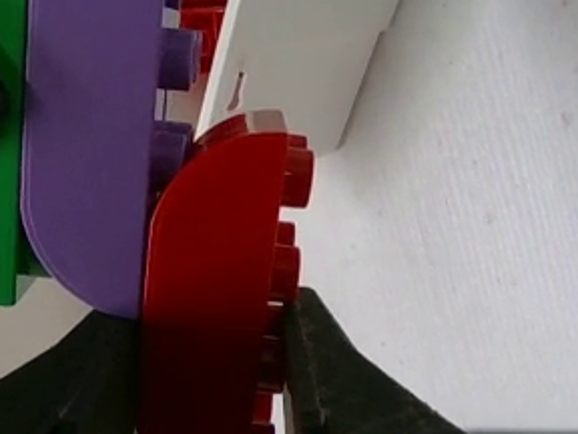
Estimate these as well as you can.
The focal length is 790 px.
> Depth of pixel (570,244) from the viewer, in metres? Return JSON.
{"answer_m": 0.302}
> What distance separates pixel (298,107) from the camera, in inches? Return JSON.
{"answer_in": 13.6}
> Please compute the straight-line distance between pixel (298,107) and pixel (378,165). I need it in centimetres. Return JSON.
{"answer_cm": 5.3}
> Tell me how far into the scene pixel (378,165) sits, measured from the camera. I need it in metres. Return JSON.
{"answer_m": 0.374}
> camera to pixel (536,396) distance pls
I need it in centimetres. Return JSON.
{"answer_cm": 32.8}
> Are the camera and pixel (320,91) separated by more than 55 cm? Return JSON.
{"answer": false}
